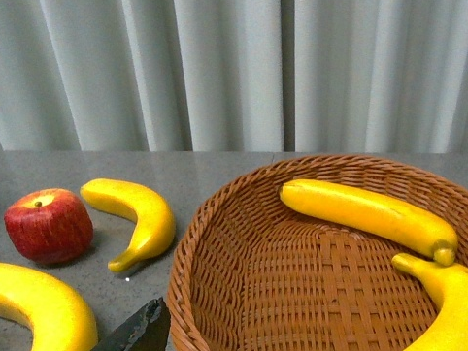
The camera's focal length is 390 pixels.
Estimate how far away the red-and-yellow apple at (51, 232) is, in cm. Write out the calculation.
Real span ≈ 7.1 cm
Opposite edges: (35, 192), (63, 261)
Span in the image = √((63 - 35)² + (261 - 192)²) = 74 px
Distance = focal length · real span / span in the image = 390 · 7.1 / 74 = 37.4 cm
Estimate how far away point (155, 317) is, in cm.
9.1
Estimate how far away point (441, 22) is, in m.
0.552
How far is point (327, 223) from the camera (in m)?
0.412
